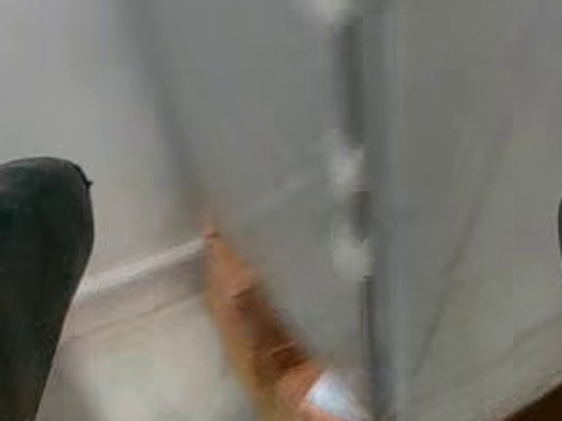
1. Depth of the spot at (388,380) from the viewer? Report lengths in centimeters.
59.3 cm
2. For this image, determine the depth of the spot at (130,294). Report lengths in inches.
41.0 in
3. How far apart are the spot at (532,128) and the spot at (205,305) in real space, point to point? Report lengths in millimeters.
673 mm
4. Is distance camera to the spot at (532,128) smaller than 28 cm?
nope
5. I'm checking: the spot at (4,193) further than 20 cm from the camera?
nope
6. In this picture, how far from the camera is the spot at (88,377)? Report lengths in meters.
1.004 m
